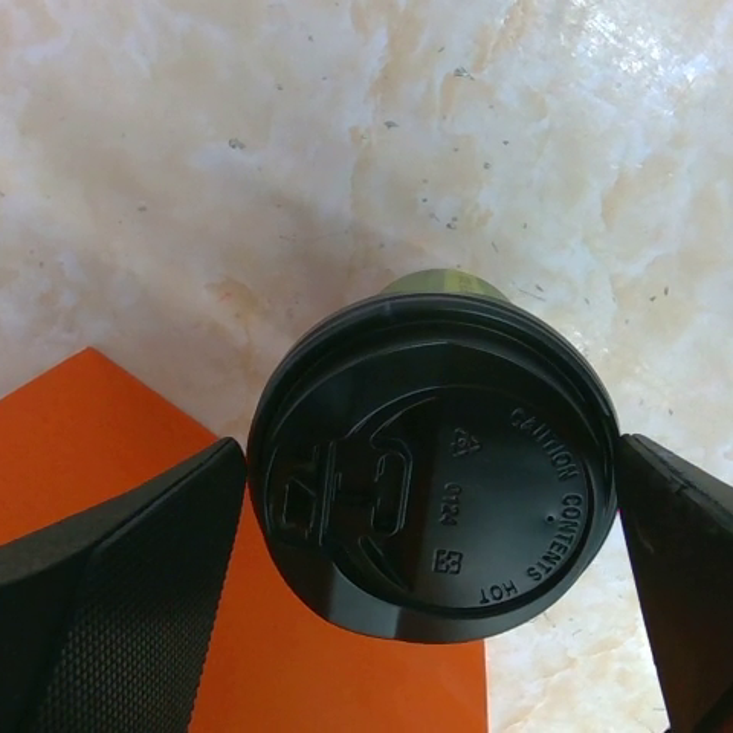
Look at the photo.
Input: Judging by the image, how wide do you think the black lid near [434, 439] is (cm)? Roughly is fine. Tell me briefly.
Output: The real width of the black lid near [434, 439] is roughly 8 centimetres.
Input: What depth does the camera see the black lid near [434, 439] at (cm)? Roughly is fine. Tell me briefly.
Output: In camera coordinates, the black lid near [434, 439] has a depth of 14 centimetres.
